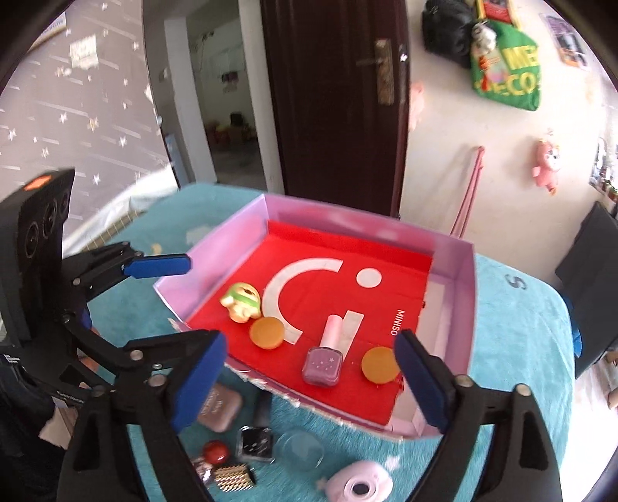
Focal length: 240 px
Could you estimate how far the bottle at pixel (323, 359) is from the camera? 0.210 meters
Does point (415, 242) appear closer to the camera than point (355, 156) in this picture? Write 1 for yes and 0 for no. 1
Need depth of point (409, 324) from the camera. 0.244 meters
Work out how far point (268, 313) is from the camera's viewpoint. 0.278 meters
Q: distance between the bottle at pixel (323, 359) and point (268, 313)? 0.097 meters
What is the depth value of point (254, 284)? 0.313 meters
